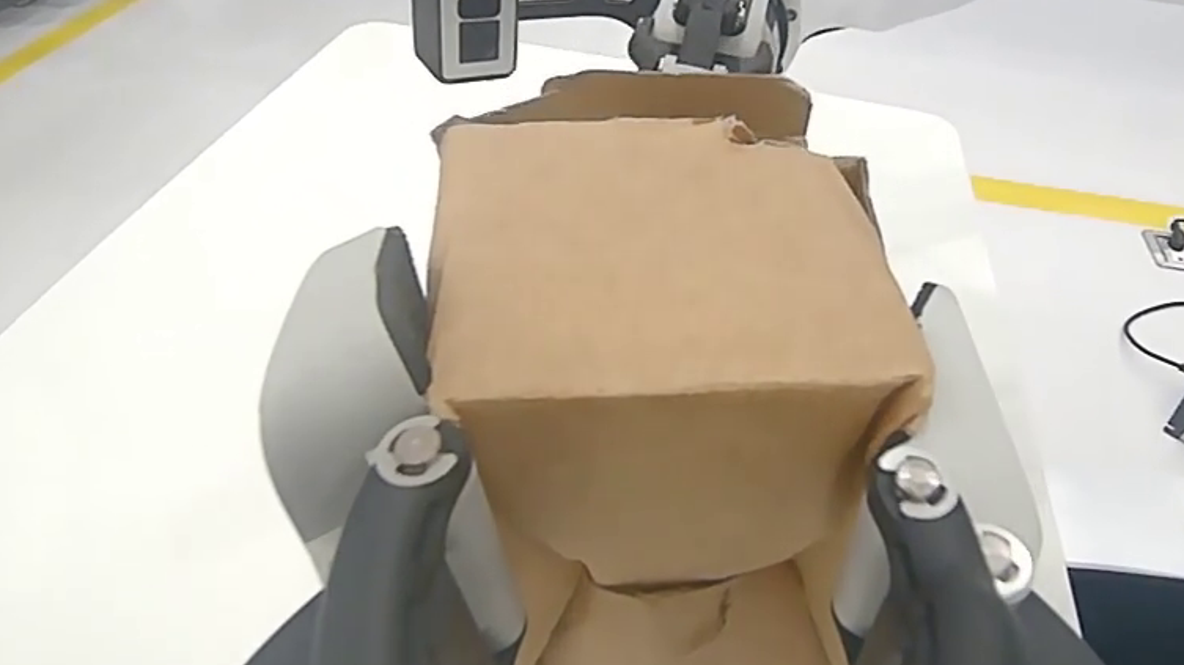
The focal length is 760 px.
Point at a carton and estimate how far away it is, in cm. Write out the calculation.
Pixel: (681, 346)
Opposite edges: (430, 390), (930, 390)
Size in pixels = 930 - 430 = 500 px
Physical size: about 6.9 cm
Distance from the camera = focal length * physical size / size in pixels = 760 * 6.9 / 500 = 10.5 cm
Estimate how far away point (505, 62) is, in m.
0.30
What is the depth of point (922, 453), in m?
0.10
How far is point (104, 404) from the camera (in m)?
0.39
